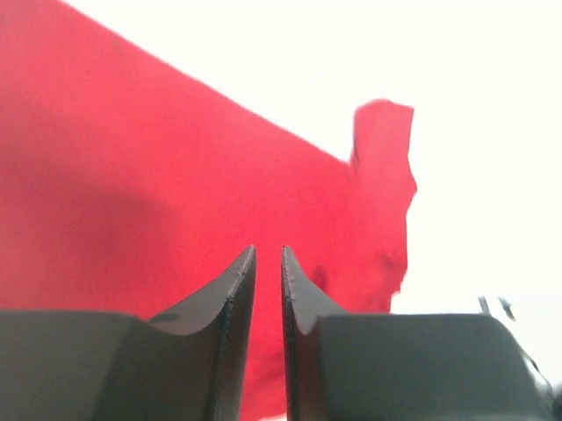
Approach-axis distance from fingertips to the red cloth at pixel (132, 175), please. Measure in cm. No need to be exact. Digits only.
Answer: 11
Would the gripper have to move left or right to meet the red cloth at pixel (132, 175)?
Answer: left
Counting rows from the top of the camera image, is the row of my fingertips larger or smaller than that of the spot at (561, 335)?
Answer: smaller
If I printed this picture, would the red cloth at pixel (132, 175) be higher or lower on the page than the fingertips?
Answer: higher
